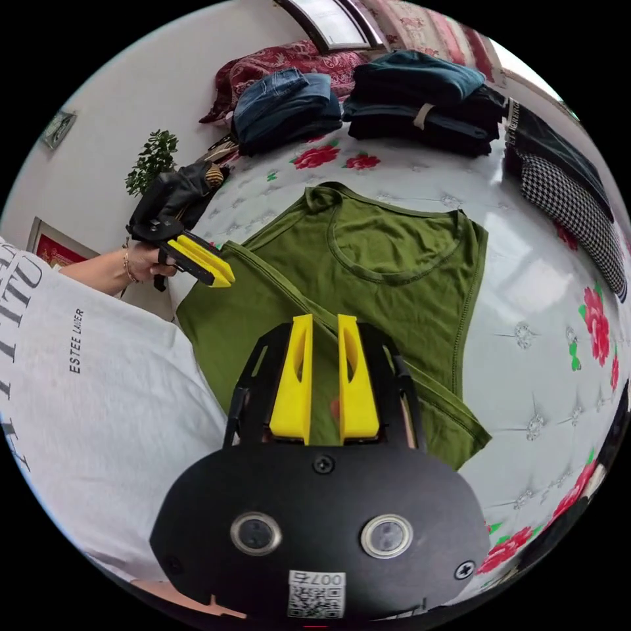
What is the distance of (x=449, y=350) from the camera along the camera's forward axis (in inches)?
6.82

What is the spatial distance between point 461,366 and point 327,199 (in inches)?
12.92

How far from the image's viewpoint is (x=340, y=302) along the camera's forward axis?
0.238m

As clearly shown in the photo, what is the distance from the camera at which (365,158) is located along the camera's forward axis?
32.5 centimetres

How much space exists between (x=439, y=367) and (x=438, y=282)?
10.1cm

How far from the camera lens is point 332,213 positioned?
29.1 cm

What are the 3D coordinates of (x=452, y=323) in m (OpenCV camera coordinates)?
(0.155, 0.000, 0.179)

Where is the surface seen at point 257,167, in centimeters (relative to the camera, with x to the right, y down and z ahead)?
(-21.5, -55.8, 50.5)

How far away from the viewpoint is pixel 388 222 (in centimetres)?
24.8

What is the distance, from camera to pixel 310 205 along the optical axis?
303 millimetres

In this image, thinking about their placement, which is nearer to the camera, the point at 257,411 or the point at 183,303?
the point at 257,411

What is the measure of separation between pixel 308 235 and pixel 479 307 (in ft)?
0.905

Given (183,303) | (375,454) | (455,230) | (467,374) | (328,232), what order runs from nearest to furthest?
(375,454) → (467,374) → (455,230) → (328,232) → (183,303)

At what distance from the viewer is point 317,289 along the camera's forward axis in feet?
0.843

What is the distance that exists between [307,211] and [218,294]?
0.235 m

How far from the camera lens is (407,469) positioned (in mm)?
40

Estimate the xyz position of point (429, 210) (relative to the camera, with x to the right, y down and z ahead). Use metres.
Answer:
(0.181, -0.181, 0.233)

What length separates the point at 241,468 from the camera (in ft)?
0.139

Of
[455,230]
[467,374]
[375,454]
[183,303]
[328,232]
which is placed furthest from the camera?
[183,303]

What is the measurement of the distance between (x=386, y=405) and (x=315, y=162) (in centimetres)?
56.4

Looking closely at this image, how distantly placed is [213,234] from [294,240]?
30.6 cm

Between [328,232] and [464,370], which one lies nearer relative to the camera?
[464,370]

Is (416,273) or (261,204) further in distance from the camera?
(261,204)
